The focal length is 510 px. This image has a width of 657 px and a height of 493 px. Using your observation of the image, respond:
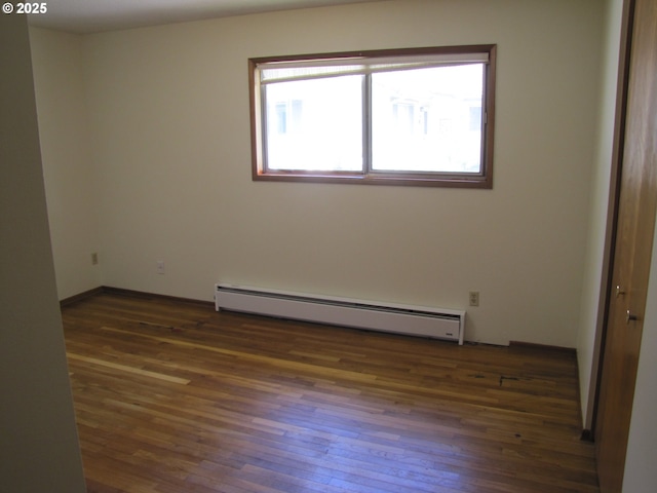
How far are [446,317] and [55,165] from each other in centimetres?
376

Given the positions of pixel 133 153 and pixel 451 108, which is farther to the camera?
pixel 133 153

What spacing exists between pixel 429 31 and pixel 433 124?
0.65 meters

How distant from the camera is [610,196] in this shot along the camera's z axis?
2379 millimetres

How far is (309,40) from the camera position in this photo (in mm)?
3961

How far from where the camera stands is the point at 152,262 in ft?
16.4

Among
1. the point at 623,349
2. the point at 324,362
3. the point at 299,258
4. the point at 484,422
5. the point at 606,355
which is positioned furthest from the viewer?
the point at 299,258

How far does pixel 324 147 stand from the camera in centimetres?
418

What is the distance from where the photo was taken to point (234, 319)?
446 cm

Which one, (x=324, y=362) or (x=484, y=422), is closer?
(x=484, y=422)

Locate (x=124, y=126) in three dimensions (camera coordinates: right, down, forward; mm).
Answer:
(-1924, -1129, 4836)

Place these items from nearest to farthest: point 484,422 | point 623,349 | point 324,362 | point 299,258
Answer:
1. point 623,349
2. point 484,422
3. point 324,362
4. point 299,258

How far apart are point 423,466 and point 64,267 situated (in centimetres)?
394

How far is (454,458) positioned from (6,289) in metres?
2.15

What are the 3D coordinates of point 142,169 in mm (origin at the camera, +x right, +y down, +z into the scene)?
(-1755, -721, 4824)

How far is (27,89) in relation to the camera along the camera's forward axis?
1.12 metres

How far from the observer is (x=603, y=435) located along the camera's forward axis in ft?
7.36

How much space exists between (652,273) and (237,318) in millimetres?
3524

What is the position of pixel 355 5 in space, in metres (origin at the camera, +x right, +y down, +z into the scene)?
(0.20, -1.77, 3.77)

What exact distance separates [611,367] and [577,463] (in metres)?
0.61

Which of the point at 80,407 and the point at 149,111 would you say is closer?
the point at 80,407

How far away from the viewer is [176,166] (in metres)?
4.65

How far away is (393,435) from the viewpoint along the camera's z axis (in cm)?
271
